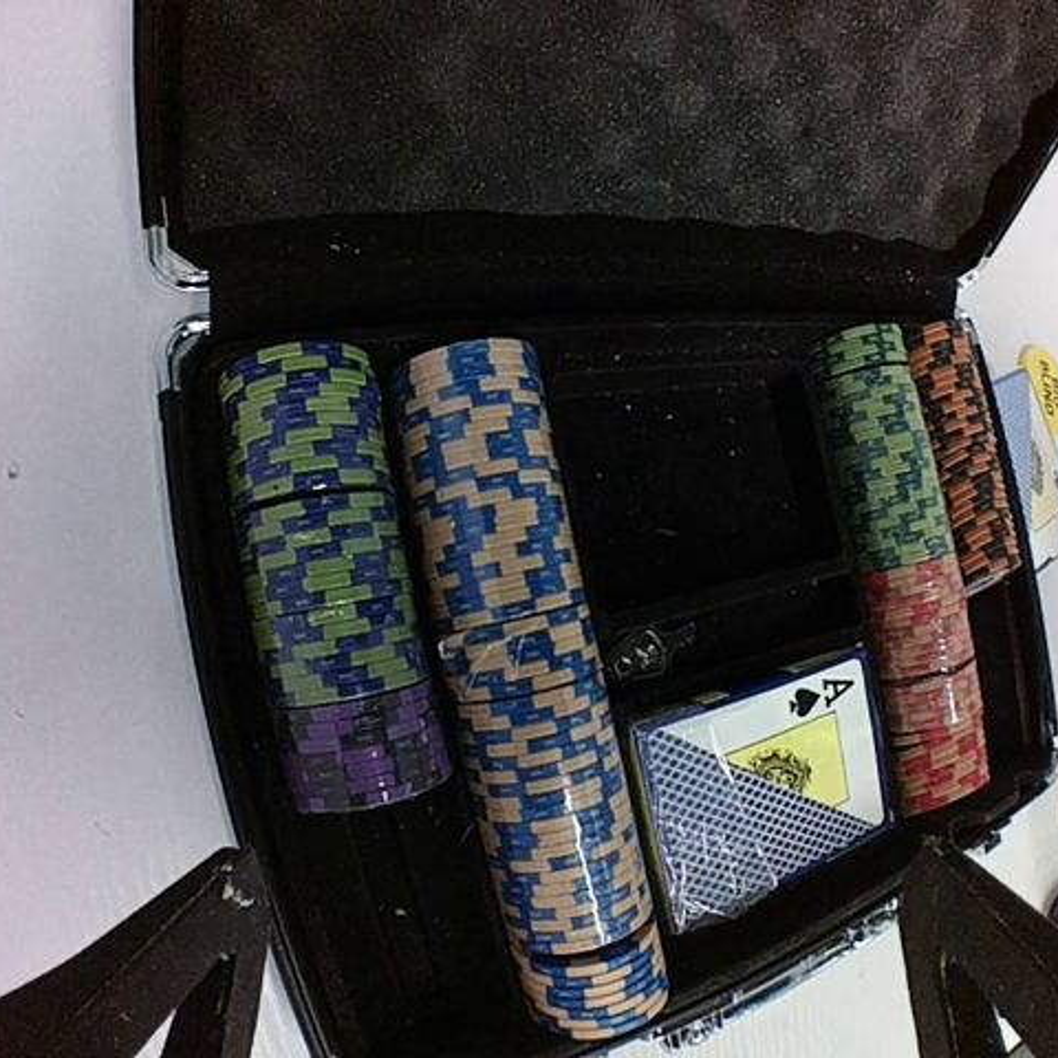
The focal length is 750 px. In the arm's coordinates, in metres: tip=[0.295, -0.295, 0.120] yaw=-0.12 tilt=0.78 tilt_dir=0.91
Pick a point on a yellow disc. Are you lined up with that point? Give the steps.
Yellow disc: pixel (1052, 386)
Spot straight below the gripper: (406, 789)
Gap right in the picture ≈ 0.338 m
Gap up in the picture ≈ 0.177 m
Picture right, in the arm's axes = (cos(yaw), sin(yaw)) = (cos(-0.12), sin(-0.12)) = (0.993, -0.120)
Picture up, in the arm's axes = (-sin(yaw), cos(yaw)) = (0.120, 0.993)
Move = gap right × picture right + gap up × picture up = 0.338 × (0.993, -0.120) + 0.177 × (0.120, 0.993) = (0.357, 0.135) m
Goal = tip + move = (0.295, -0.295) + (0.357, 0.135) = (0.652, -0.160) m
Distance to move = √(0.357² + 0.135²) = 0.382 m
Lined up (within 0.02 m)? 0.382 ≥ 0.02, so no
